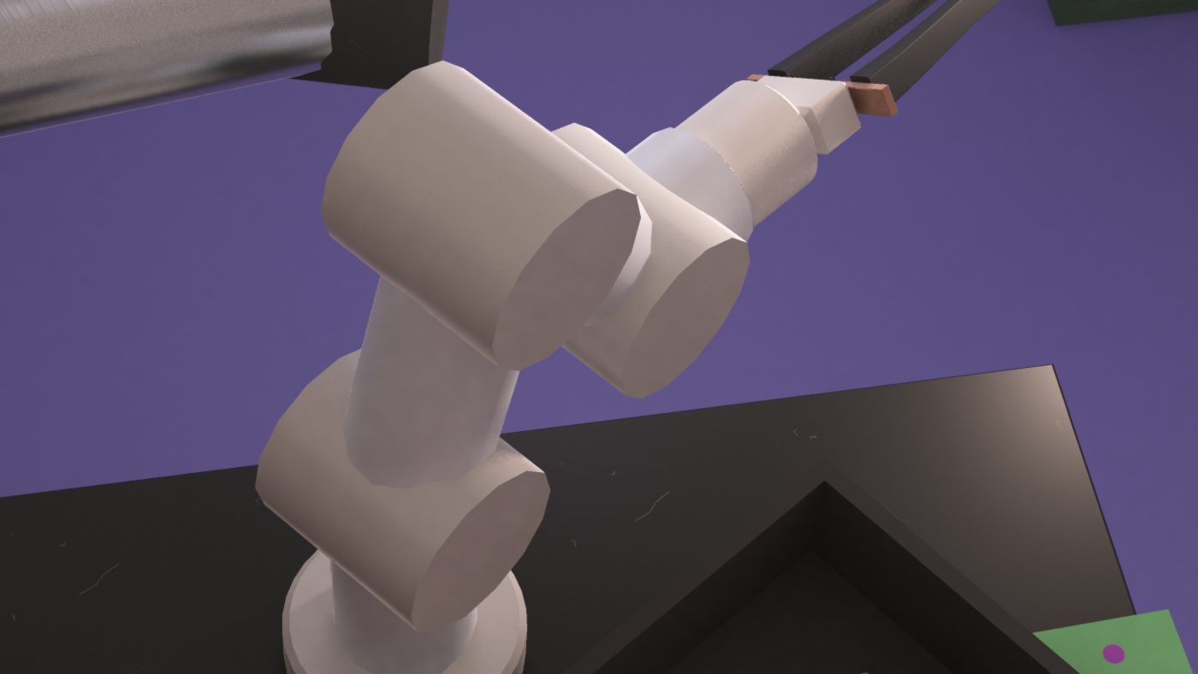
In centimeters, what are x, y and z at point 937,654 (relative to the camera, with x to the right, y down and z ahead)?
(18.5, 17.4, 160.6)

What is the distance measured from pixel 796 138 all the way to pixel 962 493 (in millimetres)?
254

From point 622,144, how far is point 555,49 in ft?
0.414

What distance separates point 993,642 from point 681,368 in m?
0.221

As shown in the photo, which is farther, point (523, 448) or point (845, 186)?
point (845, 186)

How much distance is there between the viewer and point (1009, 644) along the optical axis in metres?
1.541

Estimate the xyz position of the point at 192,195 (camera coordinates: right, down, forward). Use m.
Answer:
(-0.357, -0.125, 2.579)

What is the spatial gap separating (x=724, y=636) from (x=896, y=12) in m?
0.366

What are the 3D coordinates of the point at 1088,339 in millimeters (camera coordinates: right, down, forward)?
(422, 3, 2533)

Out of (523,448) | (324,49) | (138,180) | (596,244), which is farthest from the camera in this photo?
(138,180)

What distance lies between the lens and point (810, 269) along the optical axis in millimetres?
2564

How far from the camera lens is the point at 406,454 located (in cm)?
140.2

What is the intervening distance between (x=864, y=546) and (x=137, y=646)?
0.400 metres

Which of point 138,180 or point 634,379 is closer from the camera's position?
point 634,379

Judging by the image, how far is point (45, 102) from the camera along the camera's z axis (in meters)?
1.381

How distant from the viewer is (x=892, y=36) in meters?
2.727

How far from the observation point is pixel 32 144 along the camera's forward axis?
260.4cm

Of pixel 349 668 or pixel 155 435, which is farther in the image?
pixel 155 435

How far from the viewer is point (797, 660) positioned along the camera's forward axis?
1.605m

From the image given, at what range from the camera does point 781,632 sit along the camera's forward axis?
161.5 centimetres

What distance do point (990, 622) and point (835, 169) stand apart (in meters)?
1.129

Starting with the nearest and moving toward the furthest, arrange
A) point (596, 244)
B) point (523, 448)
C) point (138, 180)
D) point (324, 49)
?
point (596, 244), point (324, 49), point (523, 448), point (138, 180)

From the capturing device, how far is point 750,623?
63.67 inches
